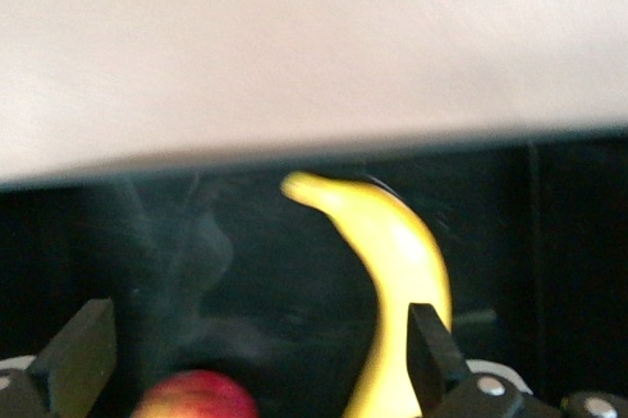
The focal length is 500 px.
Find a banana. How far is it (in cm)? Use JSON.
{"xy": [397, 265], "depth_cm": 27.1}
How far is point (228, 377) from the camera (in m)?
0.314
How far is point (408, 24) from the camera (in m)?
0.281
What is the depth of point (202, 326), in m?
0.310
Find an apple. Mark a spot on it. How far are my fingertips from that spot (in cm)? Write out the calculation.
Where the fingertips would meet: pixel (260, 329), depth ≈ 16.4 cm
Apple: pixel (197, 412), depth ≈ 26.5 cm
Forward = object depth - fingertip depth = 26.5 - 16.4 = 10.1 cm
Right of the fingertips ≈ -4.0 cm
Down from the fingertips ≈ 8.3 cm
Straight-line distance = √(forward² + right² + down²) = √(10.1² + (-4.0)² + 8.3²) = 13.7 cm
